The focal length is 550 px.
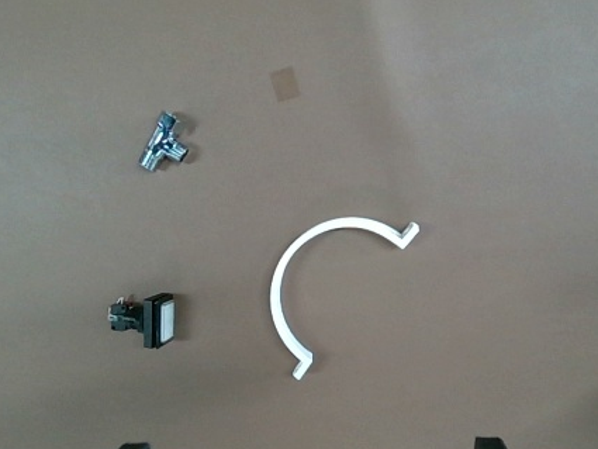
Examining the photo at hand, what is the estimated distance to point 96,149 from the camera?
56.5cm

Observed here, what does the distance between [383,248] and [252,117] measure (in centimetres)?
18.5

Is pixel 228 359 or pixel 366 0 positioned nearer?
pixel 366 0

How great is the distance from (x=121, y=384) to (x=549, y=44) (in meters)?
0.559

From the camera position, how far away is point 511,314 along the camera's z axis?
549 millimetres

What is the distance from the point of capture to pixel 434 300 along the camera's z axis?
0.553 meters

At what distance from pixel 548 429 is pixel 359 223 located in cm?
30.5

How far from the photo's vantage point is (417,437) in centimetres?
56.8

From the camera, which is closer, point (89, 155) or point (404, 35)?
point (404, 35)

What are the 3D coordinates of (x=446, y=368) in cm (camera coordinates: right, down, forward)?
(15.6, 15.2, 55.9)

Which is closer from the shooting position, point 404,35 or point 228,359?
point 404,35

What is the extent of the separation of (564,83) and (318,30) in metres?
0.249

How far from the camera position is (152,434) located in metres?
0.589

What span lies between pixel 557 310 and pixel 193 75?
1.447 ft

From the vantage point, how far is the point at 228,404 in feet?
1.901

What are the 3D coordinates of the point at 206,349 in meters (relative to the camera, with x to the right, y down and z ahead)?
(-0.096, 0.131, 0.575)

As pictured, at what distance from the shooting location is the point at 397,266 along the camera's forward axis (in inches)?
21.77

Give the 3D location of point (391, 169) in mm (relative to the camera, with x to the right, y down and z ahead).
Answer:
(94, -55, 544)

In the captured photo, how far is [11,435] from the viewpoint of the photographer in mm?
601

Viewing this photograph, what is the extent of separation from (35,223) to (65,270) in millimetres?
56

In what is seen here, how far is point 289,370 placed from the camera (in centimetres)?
57.1
